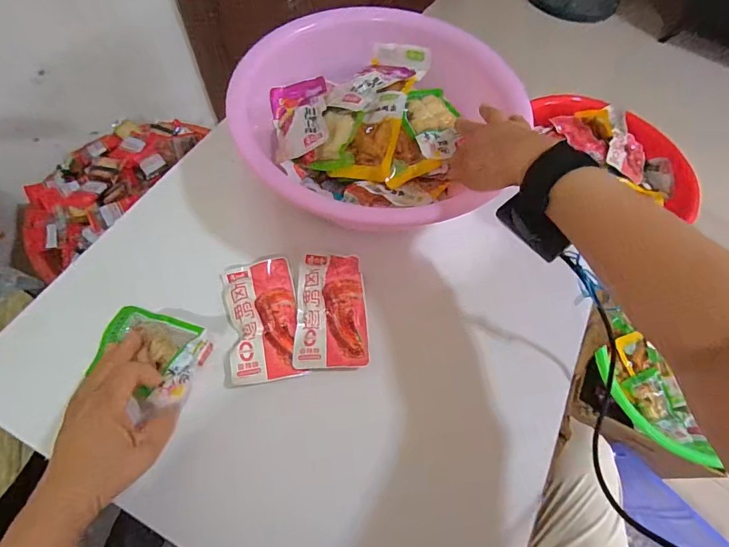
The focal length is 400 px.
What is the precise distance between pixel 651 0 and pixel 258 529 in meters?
2.321

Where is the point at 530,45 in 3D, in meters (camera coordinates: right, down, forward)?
(0.755, -1.038, 1.804)

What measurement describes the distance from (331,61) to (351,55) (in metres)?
0.032

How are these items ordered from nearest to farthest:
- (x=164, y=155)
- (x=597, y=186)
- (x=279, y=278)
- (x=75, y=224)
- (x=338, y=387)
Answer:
(x=597, y=186) → (x=338, y=387) → (x=279, y=278) → (x=75, y=224) → (x=164, y=155)

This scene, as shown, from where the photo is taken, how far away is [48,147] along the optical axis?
683 mm

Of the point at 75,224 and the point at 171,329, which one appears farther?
the point at 75,224

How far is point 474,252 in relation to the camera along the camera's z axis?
50.1 cm

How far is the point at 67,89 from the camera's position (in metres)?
0.670

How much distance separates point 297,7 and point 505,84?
918 millimetres

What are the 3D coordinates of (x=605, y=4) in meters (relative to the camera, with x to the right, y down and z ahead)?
(1.038, -1.157, 1.706)

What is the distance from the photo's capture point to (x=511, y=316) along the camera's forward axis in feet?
1.562

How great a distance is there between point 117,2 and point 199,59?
0.172 meters

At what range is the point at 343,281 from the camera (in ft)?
1.477

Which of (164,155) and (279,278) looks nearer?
(279,278)

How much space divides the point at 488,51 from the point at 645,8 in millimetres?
1796

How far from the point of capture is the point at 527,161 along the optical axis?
341mm

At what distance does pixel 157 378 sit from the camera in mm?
375

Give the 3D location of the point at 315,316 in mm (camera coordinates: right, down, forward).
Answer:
(-53, 47, 434)

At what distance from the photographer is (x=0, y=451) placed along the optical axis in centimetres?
47.1

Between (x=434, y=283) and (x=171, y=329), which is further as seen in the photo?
(x=434, y=283)

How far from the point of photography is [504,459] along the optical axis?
0.388 m

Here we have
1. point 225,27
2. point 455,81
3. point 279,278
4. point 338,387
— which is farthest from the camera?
point 225,27

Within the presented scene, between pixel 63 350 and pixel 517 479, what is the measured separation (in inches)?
18.32
